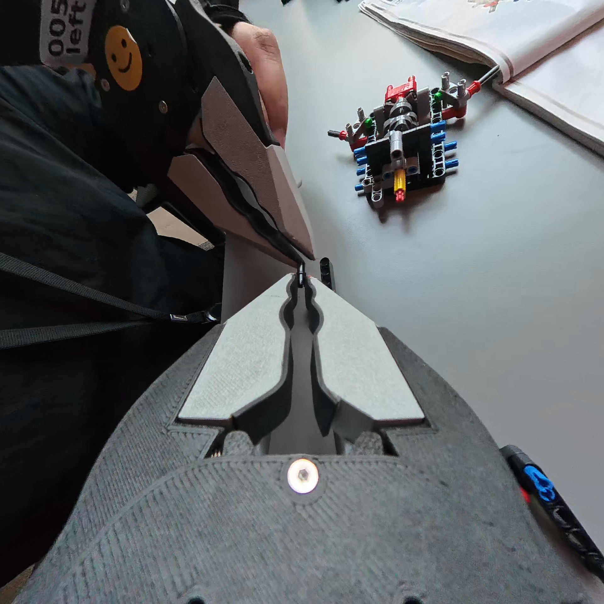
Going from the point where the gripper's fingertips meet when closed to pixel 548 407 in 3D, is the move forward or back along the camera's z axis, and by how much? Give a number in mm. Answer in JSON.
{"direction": "back", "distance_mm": 38}

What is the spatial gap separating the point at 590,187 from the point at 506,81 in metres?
0.10

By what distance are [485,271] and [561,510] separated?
10.9 centimetres

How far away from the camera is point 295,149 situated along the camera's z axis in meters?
0.28

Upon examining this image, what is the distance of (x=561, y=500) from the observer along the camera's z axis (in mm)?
93

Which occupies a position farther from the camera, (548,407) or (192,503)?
(548,407)

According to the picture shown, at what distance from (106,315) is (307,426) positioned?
190 millimetres

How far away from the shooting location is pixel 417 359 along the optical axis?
8.2cm

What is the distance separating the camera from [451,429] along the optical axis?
0.204 ft

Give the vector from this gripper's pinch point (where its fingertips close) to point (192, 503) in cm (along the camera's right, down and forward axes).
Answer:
(-1.9, 5.0, -10.7)

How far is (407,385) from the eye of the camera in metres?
0.07

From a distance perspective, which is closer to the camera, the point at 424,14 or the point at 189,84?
the point at 189,84

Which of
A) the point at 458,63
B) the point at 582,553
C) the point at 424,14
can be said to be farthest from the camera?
the point at 424,14

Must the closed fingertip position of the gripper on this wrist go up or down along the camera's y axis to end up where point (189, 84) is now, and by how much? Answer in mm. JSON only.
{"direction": "up", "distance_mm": 97}

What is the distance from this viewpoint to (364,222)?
0.652 feet

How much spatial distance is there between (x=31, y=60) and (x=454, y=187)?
236 mm

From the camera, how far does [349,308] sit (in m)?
0.11

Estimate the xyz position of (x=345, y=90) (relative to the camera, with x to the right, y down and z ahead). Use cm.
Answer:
(4.7, -22.6, 27.1)

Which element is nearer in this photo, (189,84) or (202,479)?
(202,479)

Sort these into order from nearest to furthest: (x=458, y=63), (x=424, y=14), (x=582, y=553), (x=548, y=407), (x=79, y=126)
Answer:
1. (x=582, y=553)
2. (x=548, y=407)
3. (x=458, y=63)
4. (x=424, y=14)
5. (x=79, y=126)

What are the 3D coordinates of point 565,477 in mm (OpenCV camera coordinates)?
(109, 73, 105)

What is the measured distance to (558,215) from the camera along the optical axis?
0.14 meters

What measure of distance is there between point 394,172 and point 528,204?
0.263 feet

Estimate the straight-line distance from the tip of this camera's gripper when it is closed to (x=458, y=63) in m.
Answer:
0.24

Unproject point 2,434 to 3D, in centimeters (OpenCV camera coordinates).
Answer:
(-18.7, 8.2, 15.8)

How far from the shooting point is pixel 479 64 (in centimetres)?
20.2

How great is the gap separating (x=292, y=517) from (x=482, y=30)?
319 mm
